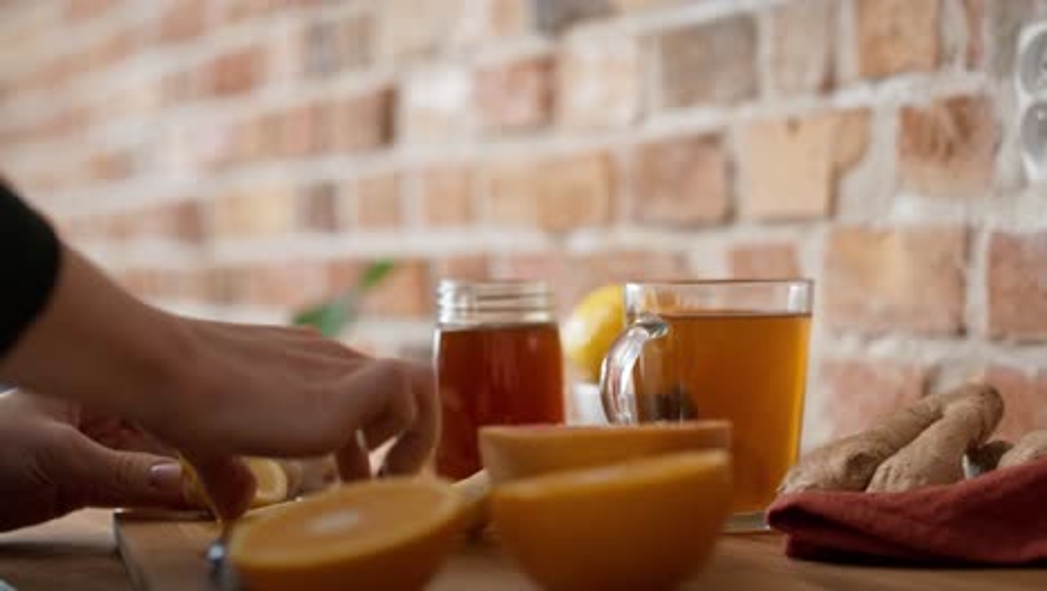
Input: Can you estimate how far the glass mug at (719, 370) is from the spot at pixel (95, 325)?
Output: 307 millimeters
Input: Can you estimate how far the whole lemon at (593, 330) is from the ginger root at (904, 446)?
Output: 228 millimeters
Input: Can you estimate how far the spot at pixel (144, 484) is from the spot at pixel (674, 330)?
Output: 250 millimeters
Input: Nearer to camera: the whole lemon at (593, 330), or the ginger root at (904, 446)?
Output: the ginger root
